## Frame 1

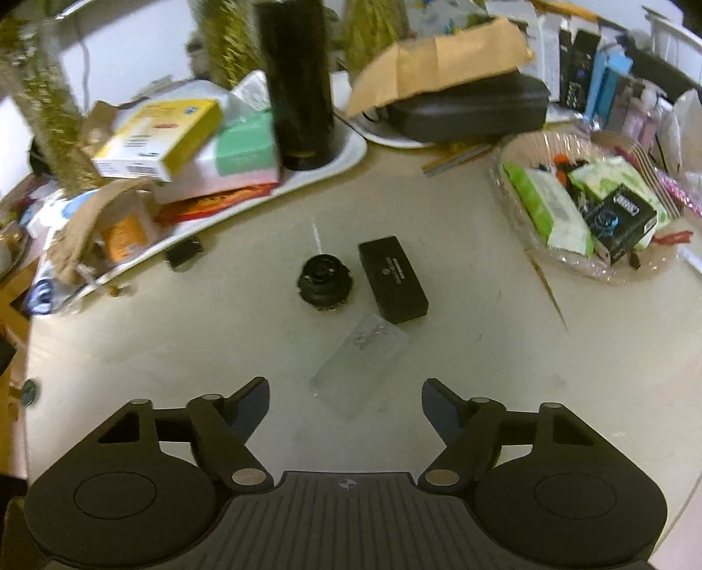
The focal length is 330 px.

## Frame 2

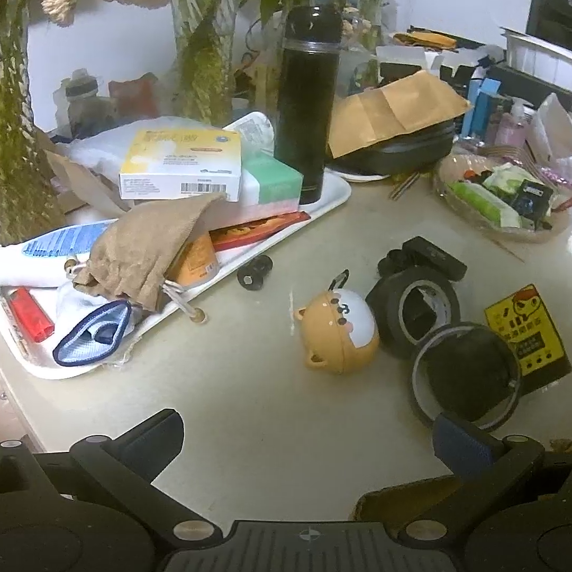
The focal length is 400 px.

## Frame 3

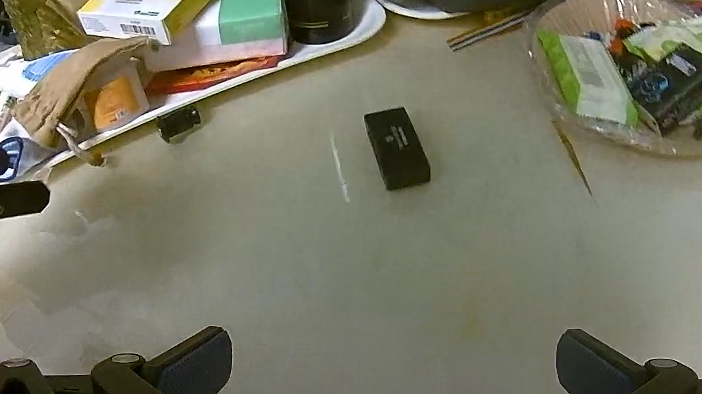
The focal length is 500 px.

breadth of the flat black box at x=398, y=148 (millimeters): 33
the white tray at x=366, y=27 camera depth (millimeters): 458
